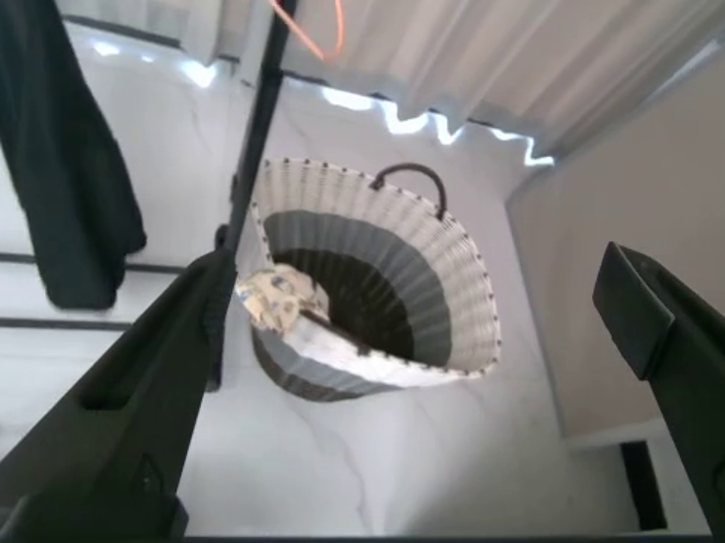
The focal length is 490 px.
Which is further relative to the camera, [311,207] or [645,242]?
[645,242]

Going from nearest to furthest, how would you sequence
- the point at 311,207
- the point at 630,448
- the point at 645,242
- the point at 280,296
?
the point at 280,296
the point at 311,207
the point at 645,242
the point at 630,448

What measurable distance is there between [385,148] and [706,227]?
2.948 feet

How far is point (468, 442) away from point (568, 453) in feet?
1.073

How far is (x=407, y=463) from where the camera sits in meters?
1.159

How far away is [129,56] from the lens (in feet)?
4.438

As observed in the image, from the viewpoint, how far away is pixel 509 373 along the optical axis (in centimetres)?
137.3

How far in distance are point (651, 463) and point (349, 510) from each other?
868 mm

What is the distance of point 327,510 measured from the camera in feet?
3.475

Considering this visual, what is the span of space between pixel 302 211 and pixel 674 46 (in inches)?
47.37

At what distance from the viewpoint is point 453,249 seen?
37.36 inches

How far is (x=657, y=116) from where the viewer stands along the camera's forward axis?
120.6 centimetres

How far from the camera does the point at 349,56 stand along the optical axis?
1442 millimetres

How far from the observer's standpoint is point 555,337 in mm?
1412

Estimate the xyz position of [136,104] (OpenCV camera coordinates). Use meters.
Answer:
(-0.592, -0.438, 1.302)

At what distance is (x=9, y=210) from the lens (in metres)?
1.088

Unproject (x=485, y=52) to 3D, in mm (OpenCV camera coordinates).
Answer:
(359, -640, 1410)

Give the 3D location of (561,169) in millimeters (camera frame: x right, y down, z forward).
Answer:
(603, -309, 1464)

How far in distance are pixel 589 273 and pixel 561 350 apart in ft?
0.780

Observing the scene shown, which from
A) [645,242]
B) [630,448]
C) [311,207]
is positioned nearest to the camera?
[311,207]

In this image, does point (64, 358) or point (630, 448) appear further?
point (630, 448)

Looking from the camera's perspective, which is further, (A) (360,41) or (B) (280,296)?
(A) (360,41)

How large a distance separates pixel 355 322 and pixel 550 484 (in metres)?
0.693
